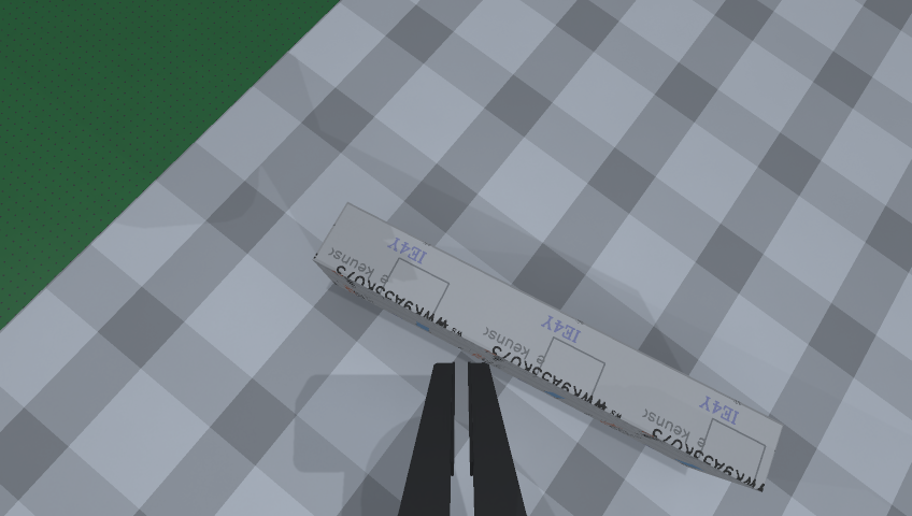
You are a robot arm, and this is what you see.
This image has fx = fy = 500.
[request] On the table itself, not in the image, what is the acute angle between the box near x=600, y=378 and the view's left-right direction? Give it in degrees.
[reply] 27
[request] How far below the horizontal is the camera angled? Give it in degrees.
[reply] 76
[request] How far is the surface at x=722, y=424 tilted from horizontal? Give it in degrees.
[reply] 0
